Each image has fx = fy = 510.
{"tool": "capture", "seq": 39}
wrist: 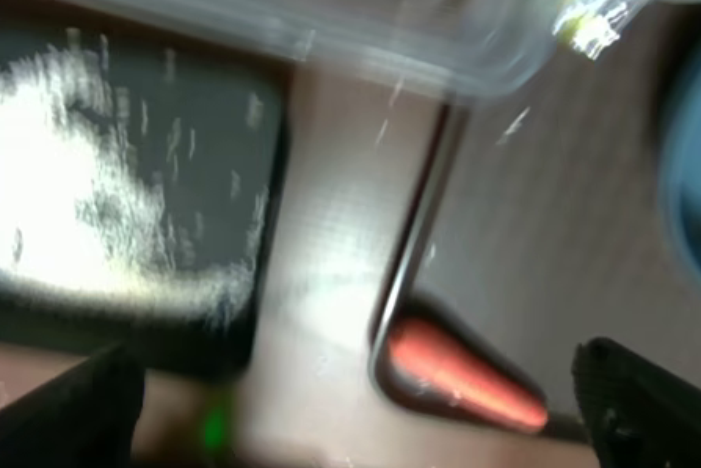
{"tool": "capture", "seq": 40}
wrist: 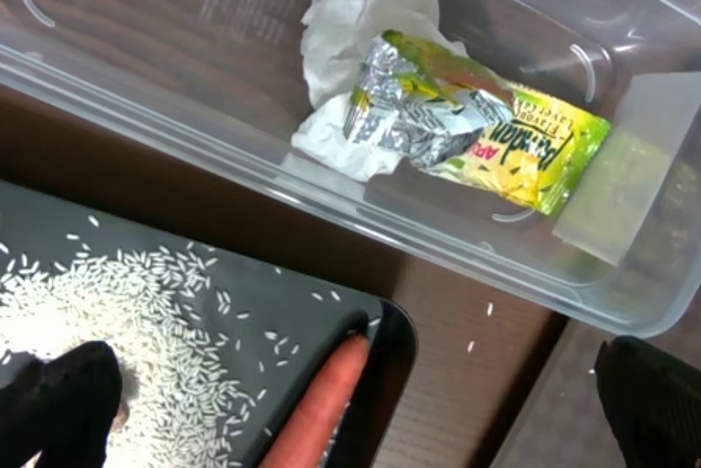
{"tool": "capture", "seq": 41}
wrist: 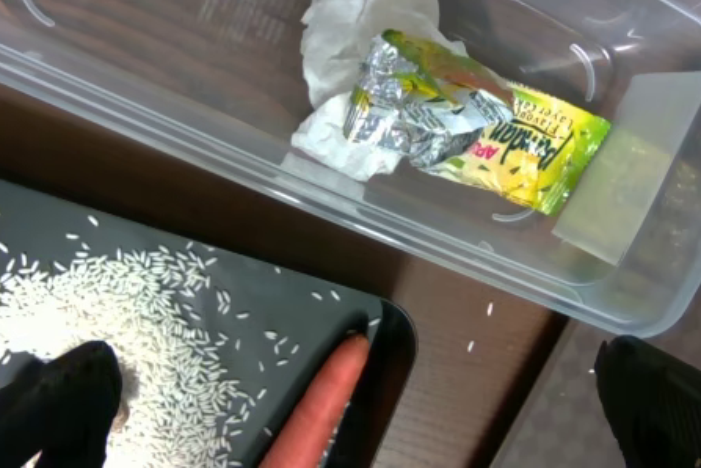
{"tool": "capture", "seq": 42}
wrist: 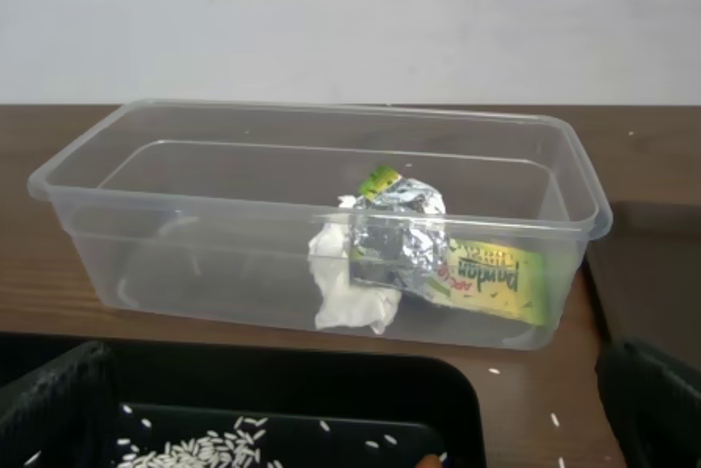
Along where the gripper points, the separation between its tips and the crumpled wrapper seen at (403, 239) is 6.2 in.
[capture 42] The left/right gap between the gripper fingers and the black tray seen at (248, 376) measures 2.3 in left.
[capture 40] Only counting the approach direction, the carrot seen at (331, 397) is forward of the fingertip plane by 4.6 in.
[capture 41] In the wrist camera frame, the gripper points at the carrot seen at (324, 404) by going down.
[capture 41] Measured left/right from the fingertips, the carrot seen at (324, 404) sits 0.7 in left.
